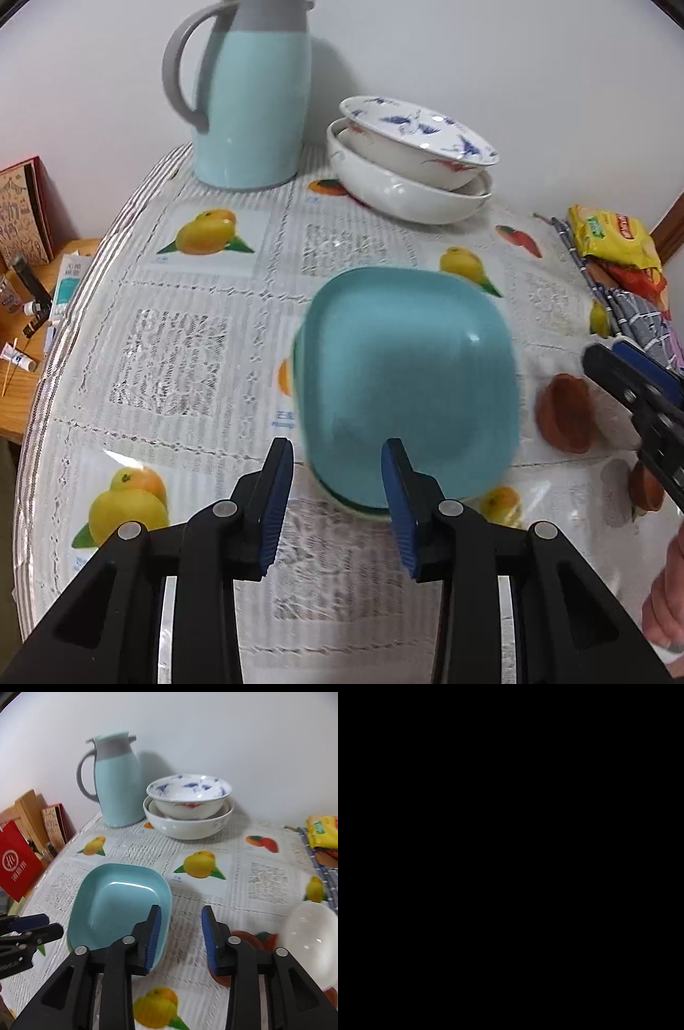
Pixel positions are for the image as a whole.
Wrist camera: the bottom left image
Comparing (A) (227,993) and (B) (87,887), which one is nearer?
(A) (227,993)

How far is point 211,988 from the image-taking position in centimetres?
14.4

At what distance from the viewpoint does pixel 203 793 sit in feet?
1.237

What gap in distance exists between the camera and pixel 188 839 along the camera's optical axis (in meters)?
0.304

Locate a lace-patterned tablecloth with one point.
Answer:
(267, 879)

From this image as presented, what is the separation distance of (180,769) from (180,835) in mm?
220

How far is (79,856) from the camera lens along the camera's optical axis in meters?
0.330

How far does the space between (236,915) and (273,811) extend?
34.4 centimetres

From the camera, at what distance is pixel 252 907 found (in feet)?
0.702

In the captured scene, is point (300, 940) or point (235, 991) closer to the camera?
point (235, 991)

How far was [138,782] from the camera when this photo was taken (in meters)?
0.355

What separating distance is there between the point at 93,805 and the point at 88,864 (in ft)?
1.153

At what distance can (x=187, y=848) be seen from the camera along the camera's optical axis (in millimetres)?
315

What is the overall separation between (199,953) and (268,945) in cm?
10.0

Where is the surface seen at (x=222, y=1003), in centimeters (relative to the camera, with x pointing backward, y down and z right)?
(-12.7, 17.1, 6.0)

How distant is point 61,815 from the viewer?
599 millimetres

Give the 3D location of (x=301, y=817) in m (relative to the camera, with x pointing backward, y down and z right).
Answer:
(-0.346, -0.138, 0.392)

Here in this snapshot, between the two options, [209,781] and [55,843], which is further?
[55,843]
